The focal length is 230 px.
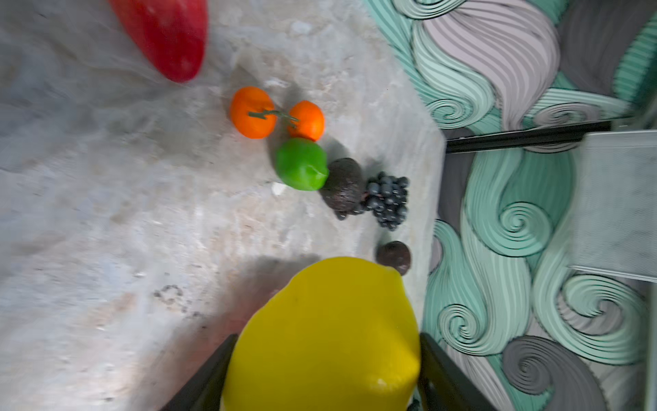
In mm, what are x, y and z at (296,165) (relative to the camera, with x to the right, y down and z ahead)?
(-27, -42, 231)

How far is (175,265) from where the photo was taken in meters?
0.19

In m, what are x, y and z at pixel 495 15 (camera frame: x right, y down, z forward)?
(0.280, -0.298, 0.376)

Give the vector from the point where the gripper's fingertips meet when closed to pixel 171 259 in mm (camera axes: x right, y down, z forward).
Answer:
(-125, -14, 97)

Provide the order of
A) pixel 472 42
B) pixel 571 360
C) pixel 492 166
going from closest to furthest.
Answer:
pixel 472 42
pixel 571 360
pixel 492 166

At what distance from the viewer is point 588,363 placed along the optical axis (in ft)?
1.61

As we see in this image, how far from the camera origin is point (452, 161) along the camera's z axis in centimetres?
74.3

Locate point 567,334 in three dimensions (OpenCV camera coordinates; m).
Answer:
(0.551, 0.258, 0.519)

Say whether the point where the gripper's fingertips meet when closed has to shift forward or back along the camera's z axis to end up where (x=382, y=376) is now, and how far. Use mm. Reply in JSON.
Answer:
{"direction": "back", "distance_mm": 23}

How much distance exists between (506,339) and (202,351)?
708 mm

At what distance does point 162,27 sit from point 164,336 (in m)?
0.21

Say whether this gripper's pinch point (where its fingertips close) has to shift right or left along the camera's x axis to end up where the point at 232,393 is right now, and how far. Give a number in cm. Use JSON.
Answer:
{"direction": "left", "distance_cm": 2.8}

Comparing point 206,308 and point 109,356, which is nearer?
point 109,356

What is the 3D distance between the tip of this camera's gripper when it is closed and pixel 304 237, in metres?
0.21

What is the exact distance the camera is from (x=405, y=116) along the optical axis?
49.0cm

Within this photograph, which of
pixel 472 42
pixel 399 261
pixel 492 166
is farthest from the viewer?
pixel 492 166

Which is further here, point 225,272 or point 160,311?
point 225,272

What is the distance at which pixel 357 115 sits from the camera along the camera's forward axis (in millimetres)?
366

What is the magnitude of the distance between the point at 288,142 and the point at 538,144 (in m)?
0.72

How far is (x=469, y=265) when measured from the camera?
66.1 cm

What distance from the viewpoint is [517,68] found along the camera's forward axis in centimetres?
45.6

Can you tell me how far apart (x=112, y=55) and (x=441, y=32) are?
1.602 feet

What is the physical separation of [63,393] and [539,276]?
815mm

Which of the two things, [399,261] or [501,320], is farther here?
[501,320]

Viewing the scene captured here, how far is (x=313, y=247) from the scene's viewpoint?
1.022 feet

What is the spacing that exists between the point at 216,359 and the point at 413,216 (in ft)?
1.79

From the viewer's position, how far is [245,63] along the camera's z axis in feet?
0.74
